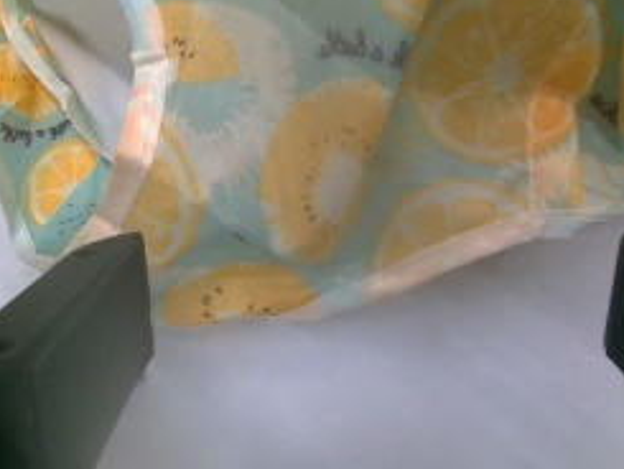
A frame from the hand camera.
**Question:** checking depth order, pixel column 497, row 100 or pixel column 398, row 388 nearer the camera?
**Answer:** Pixel column 497, row 100.

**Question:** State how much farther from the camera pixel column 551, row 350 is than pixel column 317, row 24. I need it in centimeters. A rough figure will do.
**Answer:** 4 centimeters.

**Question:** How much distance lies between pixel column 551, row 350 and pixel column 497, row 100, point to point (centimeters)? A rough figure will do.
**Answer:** 8 centimeters.

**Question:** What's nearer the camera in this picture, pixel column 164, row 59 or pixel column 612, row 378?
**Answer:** Pixel column 164, row 59.

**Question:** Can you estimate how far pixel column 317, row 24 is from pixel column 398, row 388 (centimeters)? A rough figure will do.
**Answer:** 11 centimeters.

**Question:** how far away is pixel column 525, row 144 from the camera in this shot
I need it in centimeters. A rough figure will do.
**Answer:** 14 centimeters.

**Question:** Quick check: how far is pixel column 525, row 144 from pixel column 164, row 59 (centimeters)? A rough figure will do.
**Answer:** 9 centimeters.

